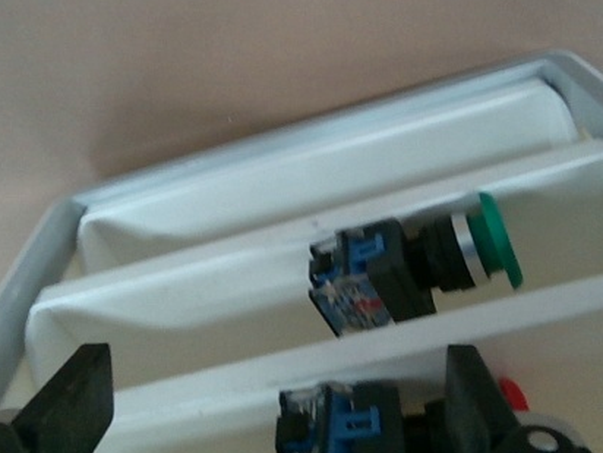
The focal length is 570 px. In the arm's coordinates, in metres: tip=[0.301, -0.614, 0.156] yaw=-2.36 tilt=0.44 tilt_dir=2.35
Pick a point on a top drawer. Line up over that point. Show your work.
Top drawer: pixel (325, 170)
Where the gripper would land: (288, 218)
Error right in the picture ≈ 0.016 m
Error up in the picture ≈ -0.015 m (measured in the arm's xy plane; from this camera angle, the point appears above the landing spot)
Picture right, in the arm's axes = (cos(yaw), sin(yaw)) = (cos(-2.36), sin(-2.36)) = (-0.710, -0.704)
Picture up, in the arm's axes = (-sin(yaw), cos(yaw)) = (0.704, -0.710)
Move = error right × picture right + error up × picture up = 0.016 × (-0.710, -0.704) + (-0.015) × (0.704, -0.710) = (-0.022, -0.001) m
New position = tip + move = (0.301, -0.614) + (-0.022, -0.001) = (0.279, -0.615) m
Distance to move = √((-0.022)² + (-0.001)²) = 0.022 m
Lined up to begin with (within 0.02 m)? 0.022 ≥ 0.02, so no
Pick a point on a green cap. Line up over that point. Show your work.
Green cap: pixel (488, 242)
Where the gripper would land: (288, 218)
Error right in the picture ≈ 0.074 m
Error up in the picture ≈ 0.006 m (measured in the arm's xy plane; from this camera angle, the point appears below the landing spot)
Picture right, in the arm's axes = (cos(yaw), sin(yaw)) = (cos(-2.36), sin(-2.36)) = (-0.710, -0.704)
Picture up, in the arm's axes = (-sin(yaw), cos(yaw)) = (0.704, -0.710)
Move = error right × picture right + error up × picture up = 0.074 × (-0.710, -0.704) + 0.006 × (0.704, -0.710) = (-0.048, -0.056) m
New position = tip + move = (0.301, -0.614) + (-0.048, -0.056) = (0.253, -0.670) m
Distance to move = √((-0.048)² + (-0.056)²) = 0.074 m
Lined up to begin with (within 0.02 m)? 0.074 ≥ 0.02, so no
